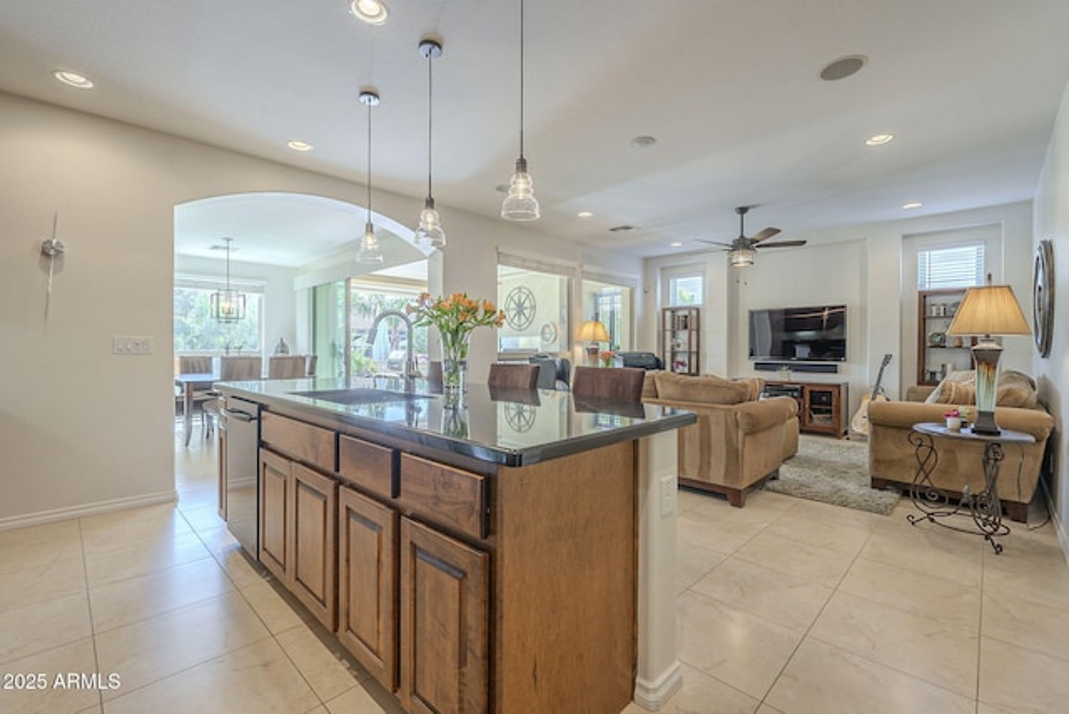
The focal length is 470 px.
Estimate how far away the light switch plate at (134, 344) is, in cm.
337.3
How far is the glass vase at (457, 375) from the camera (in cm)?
236.7
